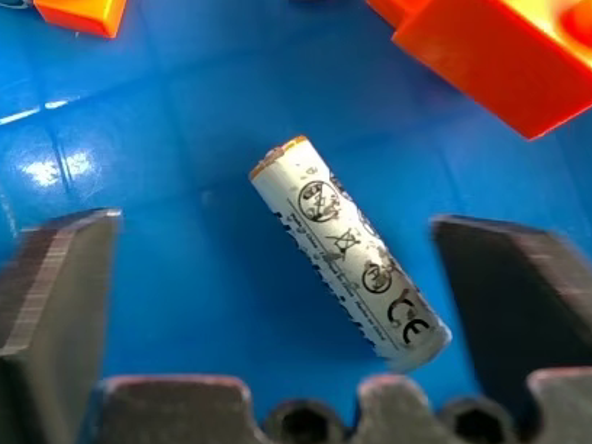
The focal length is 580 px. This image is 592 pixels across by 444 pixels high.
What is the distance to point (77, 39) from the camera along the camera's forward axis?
0.379 feet

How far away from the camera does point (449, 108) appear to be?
0.126 m

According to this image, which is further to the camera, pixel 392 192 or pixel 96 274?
pixel 392 192

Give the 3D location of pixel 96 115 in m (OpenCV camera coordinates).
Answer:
(-0.041, -0.022, 0.114)

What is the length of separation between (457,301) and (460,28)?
4.7 cm

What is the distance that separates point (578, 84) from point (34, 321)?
8.8cm

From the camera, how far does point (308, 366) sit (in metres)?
0.115

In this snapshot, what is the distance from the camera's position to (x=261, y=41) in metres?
0.121

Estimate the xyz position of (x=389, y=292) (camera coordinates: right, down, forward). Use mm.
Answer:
(17, 13, 108)

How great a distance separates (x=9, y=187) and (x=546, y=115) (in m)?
0.102

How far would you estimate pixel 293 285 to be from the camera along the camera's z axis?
11.6cm

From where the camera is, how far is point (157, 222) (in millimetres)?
114

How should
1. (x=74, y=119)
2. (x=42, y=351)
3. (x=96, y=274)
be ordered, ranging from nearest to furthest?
(x=42, y=351) → (x=96, y=274) → (x=74, y=119)

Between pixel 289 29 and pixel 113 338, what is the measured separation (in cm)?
7.4

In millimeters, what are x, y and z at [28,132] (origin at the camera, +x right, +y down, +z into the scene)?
(-55, -18, 112)

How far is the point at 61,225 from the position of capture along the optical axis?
0.085 metres

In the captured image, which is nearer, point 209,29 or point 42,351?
point 42,351

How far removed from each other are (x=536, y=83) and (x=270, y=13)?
55 mm

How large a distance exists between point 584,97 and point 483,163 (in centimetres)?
3.0

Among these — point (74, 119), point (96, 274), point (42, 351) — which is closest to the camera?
point (42, 351)

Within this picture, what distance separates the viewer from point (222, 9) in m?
0.121

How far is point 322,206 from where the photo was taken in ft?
0.349

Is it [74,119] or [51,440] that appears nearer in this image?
[51,440]
